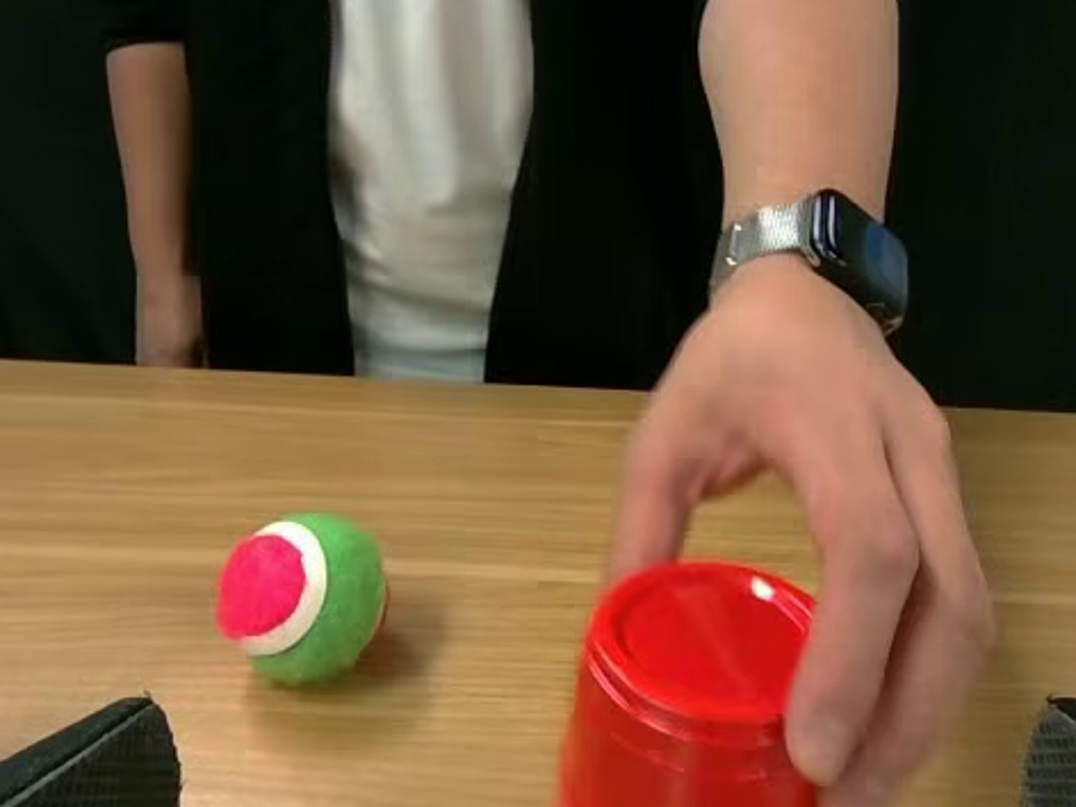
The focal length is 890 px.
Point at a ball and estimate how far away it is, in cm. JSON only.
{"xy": [304, 591], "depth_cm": 32.6}
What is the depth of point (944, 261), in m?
0.818
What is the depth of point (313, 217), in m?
0.644
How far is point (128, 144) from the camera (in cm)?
69.2
